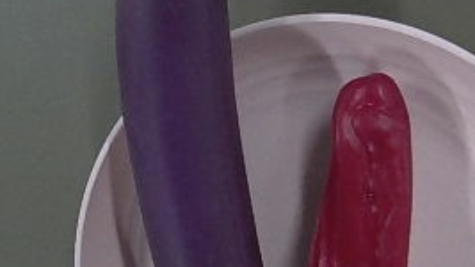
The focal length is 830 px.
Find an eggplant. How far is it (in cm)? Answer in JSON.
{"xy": [173, 20], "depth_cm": 27.2}
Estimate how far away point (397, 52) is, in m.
0.30
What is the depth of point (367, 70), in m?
0.31
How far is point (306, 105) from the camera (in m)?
0.33
